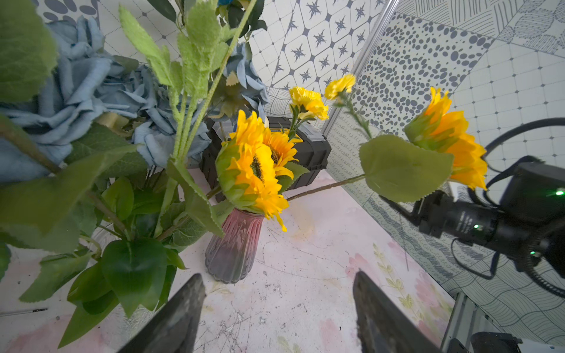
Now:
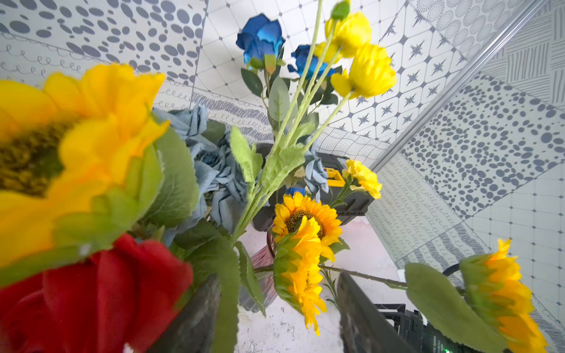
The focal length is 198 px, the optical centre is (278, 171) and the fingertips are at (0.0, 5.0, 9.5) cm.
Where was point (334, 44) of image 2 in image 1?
out of view
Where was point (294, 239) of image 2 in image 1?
[235, 137]
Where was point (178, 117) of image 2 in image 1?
[57, 29]
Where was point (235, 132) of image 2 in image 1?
[130, 18]
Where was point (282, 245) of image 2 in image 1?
[225, 147]
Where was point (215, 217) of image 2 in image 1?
[144, 154]
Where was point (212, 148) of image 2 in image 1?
[120, 68]
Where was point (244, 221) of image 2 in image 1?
[180, 148]
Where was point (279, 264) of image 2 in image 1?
[222, 162]
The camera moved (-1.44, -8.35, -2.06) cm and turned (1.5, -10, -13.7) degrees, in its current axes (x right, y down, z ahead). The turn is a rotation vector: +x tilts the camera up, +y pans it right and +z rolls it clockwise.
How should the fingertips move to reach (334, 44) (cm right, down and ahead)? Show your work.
In image 1: out of view, so can't triangulate
Depth by eye ≈ 19.5 cm
Right of the camera ≈ 5.5 cm
Down from the camera ≈ -11.7 cm
From the fingertips = (right, down, depth) − fingertips = (5.5, -11.7, 19.5) − (0.0, 5.0, 9.5) = (5.5, -16.7, 10.0) cm
Would closing now pinch that exact spot? no
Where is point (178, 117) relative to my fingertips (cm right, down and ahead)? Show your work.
In image 1: (57, 29)
Lens distortion: small
Corrected for the turn = (57, 29) rotated by (-1.5, 10, 13.7) degrees = (156, 19)
Parallax in y = 19 − 117 = -98 px
Pixels from centre = 19 − 171 = -152 px
Depth = (focal length × move down − pixels from centre × move ahead) / parallax = (198 × (-8.35) − (-152) × (-2.06)) / (-98) = (-1653.3 − 313.12) / (-98) = -1966.42 / (-98) = 20.1 cm
Right of the camera ≈ -10.2 cm
Down from the camera ≈ -5.1 cm
From the fingertips = (right, down, depth) − fingertips = (-10.2, -5.1, 20.1) − (0.0, 5.0, 9.5) = (-10.2, -10.1, 10.6) cm
Would closing now pinch that exact spot? no
